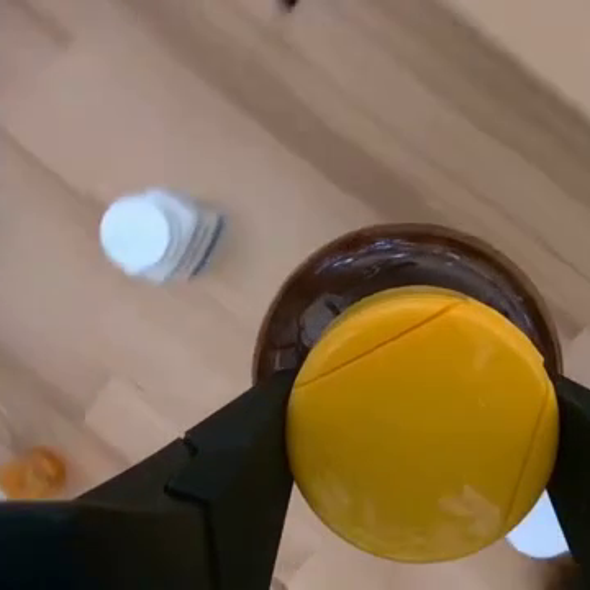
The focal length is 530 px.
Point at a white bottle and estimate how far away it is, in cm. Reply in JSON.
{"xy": [161, 231], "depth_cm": 28.3}
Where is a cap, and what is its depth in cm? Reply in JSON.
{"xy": [423, 415], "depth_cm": 8.5}
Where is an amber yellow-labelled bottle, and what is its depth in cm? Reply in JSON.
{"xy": [30, 477], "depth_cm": 36.1}
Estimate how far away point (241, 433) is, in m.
0.075
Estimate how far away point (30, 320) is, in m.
0.377
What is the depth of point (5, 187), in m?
0.372
